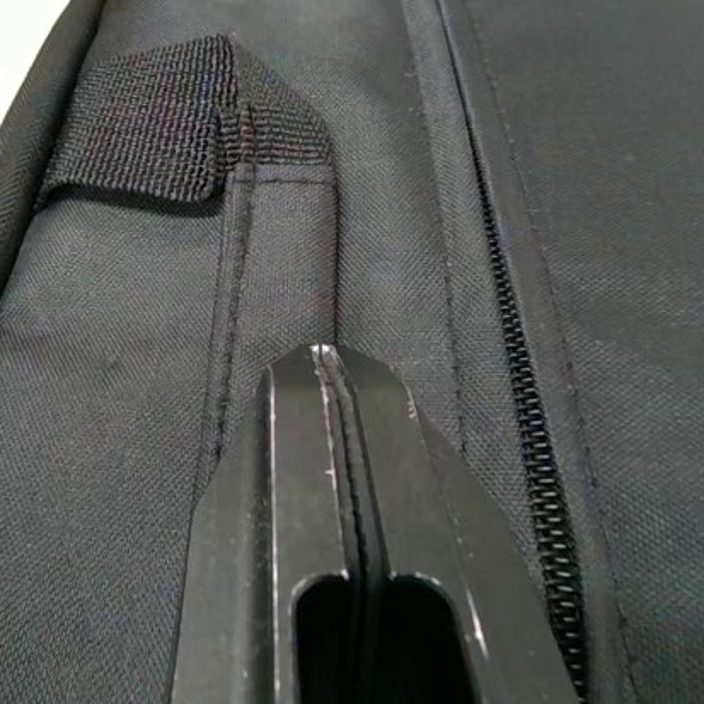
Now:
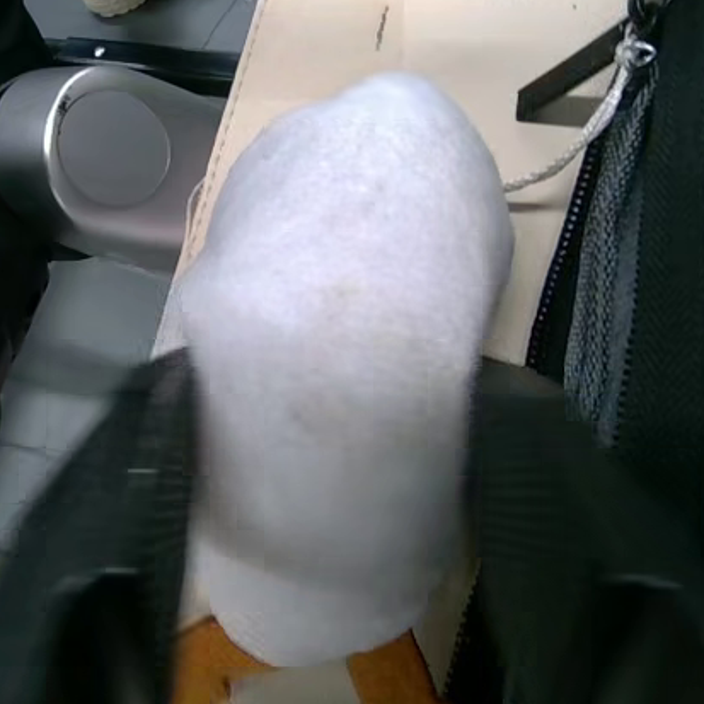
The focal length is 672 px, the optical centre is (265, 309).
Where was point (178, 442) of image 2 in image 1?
on the gripper
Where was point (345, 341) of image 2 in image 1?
out of view
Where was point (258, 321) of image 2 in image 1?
out of view
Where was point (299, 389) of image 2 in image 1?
out of view
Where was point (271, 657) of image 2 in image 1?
out of view
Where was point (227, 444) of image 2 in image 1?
out of view
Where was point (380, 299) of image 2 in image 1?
out of view
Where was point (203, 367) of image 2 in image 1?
out of view
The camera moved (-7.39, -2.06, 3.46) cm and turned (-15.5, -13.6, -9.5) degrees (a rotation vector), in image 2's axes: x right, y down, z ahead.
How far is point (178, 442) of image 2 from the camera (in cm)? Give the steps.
Match in image 1: it moves with the camera, so can't triangulate
Depth by eye ≈ 7.4 cm
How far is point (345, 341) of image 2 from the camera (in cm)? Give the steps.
Match in image 1: out of view, so can't triangulate
Depth by eye ≈ 7.9 cm
